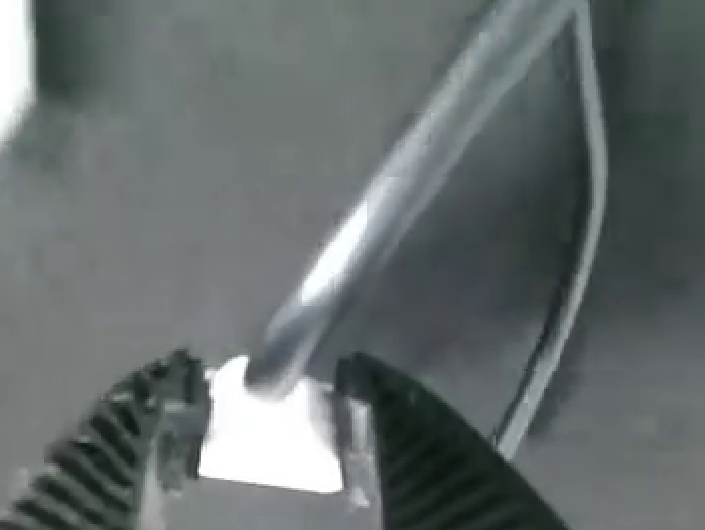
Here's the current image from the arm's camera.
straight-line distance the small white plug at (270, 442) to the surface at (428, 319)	1.3 inches.
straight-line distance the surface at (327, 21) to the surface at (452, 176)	1.1 inches.
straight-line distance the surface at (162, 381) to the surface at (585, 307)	2.5 inches.
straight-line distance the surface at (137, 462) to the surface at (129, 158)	1.8 inches.
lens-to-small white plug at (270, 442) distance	5.0 inches.
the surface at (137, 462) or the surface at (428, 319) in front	The surface at (137, 462).
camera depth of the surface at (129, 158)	5.2 inches.
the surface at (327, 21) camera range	4.4 inches.
